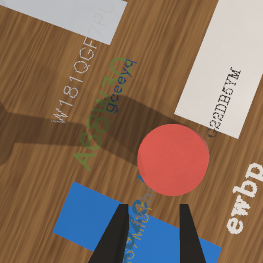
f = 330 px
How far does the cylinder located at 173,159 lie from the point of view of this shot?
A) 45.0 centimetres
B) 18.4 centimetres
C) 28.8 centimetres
B) 18.4 centimetres
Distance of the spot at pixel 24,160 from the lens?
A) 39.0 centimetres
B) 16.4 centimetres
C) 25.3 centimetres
C) 25.3 centimetres
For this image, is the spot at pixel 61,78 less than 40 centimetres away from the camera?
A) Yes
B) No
A) Yes
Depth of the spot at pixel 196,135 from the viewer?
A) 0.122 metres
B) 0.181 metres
B) 0.181 metres
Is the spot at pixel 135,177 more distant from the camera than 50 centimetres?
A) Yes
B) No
B) No
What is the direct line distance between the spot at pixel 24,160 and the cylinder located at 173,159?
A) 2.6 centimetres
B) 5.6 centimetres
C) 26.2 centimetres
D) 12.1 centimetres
D) 12.1 centimetres
